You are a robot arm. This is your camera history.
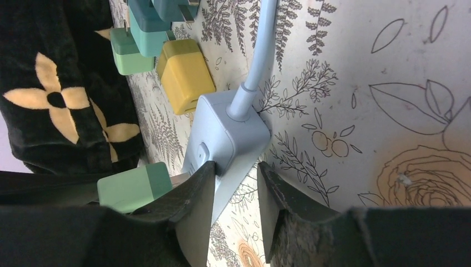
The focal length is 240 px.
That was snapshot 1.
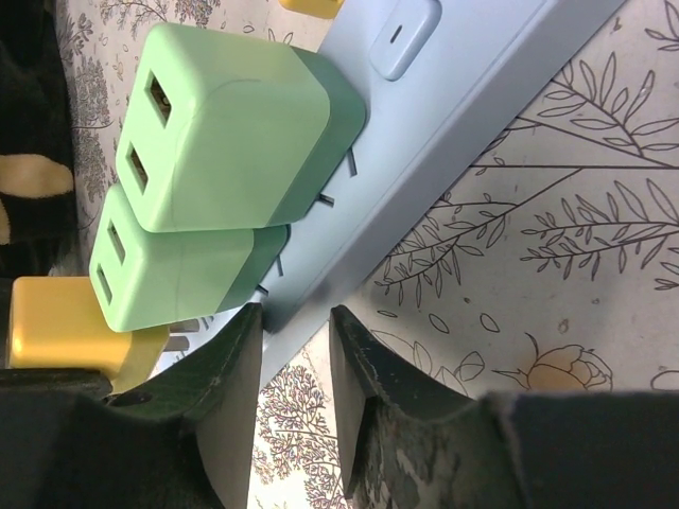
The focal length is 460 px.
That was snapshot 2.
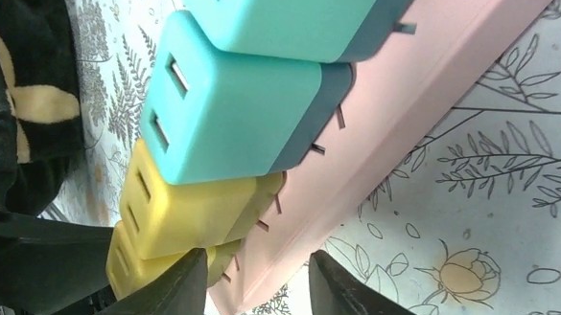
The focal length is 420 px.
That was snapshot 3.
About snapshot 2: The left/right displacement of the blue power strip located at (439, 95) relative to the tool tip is one inch right.
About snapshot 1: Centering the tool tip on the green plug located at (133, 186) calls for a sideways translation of three inches left.
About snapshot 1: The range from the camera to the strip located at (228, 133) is five inches.
